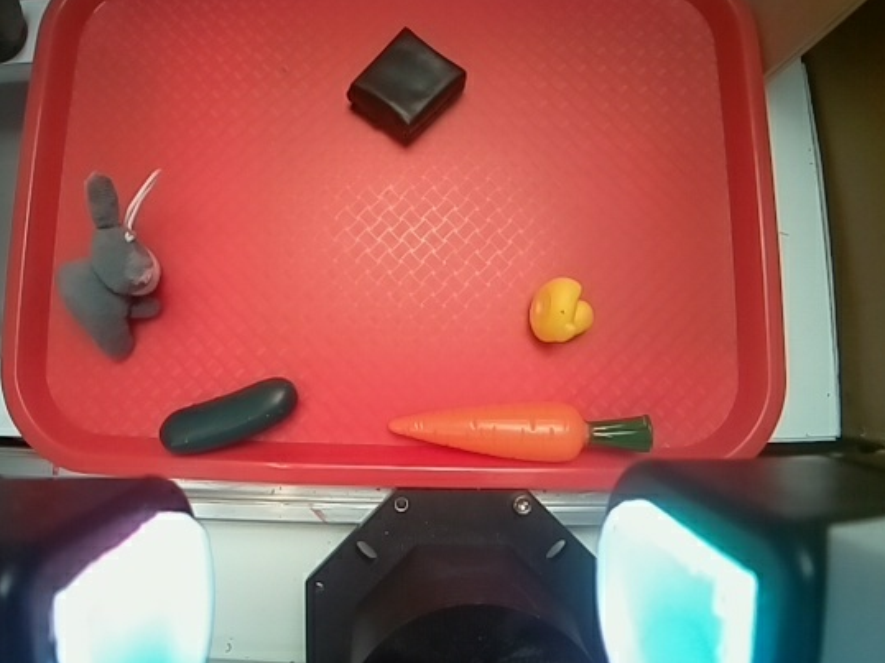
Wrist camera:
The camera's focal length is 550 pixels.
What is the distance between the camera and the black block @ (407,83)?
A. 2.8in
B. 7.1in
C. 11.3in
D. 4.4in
C
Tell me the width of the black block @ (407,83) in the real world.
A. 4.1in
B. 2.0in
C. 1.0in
B
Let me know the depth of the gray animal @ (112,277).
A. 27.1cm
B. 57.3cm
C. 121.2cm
A
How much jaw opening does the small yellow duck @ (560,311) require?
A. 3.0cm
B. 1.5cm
A
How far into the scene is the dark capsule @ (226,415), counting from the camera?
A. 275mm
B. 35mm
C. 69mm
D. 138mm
A
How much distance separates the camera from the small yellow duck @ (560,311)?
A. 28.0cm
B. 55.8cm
A
